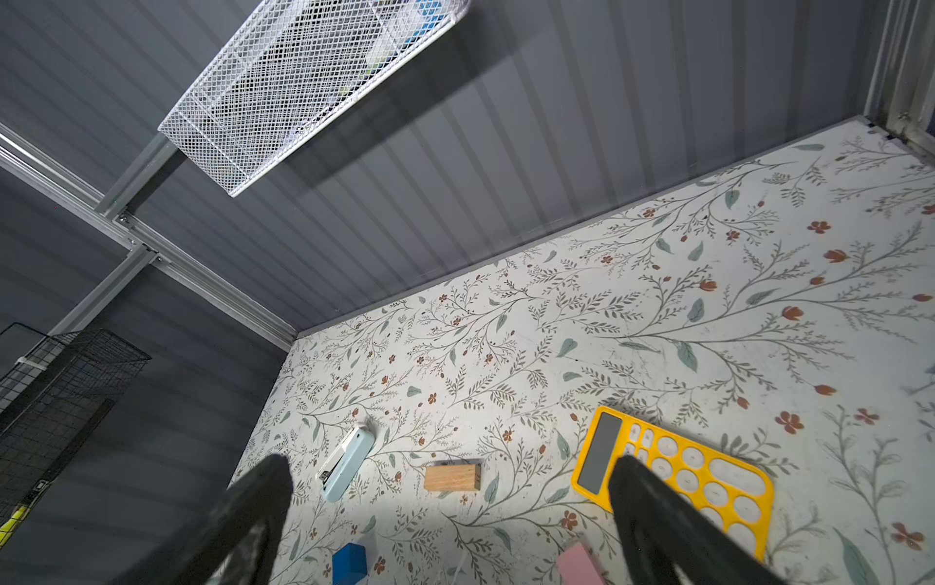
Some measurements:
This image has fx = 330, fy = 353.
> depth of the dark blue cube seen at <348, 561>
0.398 m
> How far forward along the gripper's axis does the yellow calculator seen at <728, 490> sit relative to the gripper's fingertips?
0.105 m
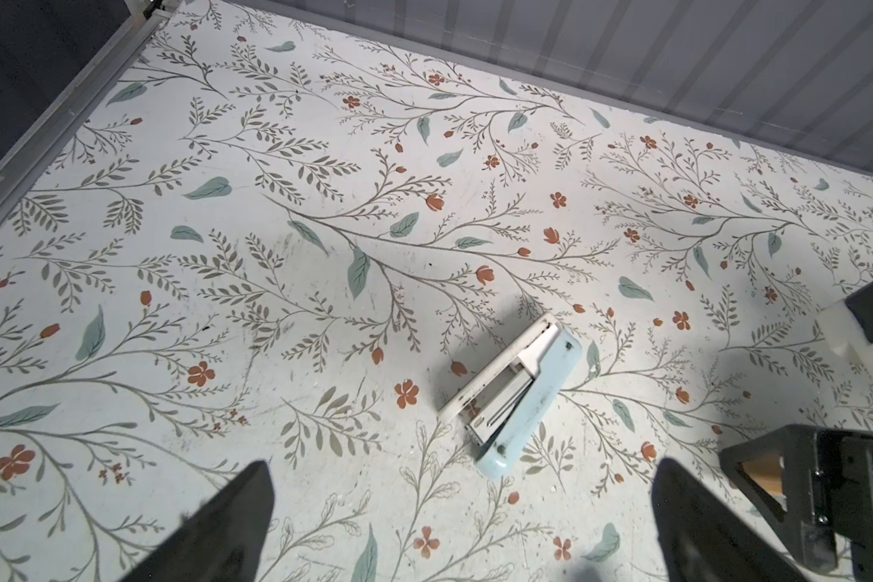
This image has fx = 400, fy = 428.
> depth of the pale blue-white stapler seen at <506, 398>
0.253 m
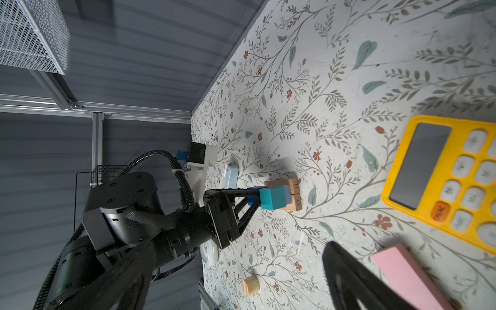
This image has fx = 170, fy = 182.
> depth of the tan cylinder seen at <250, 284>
0.389 m
